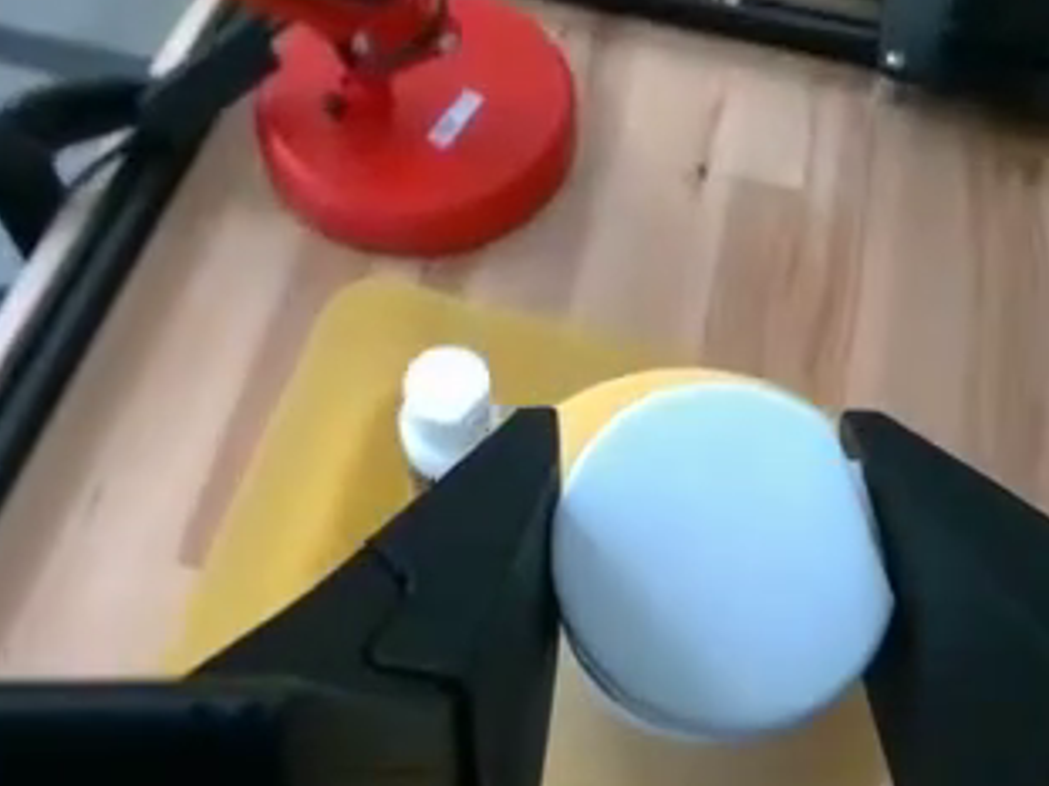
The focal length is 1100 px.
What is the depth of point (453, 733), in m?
0.061
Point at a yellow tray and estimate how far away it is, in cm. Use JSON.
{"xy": [322, 487], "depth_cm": 41.8}
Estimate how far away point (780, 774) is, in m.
0.100
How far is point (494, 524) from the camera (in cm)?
8.0
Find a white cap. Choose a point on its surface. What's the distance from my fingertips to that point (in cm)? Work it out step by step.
Where the fingertips would meet: pixel (705, 485), depth: about 11.0 cm
White cap: pixel (720, 585), depth: about 8.2 cm
Forward = object depth - fingertip depth = 8.2 - 11.0 = -2.8 cm
Right of the fingertips: about -0.1 cm
Down from the fingertips: about 0.3 cm
Total distance = sqrt(forward^2 + right^2 + down^2) = sqrt((-2.8)^2 + (-0.1)^2 + 0.3^2) = 2.8 cm
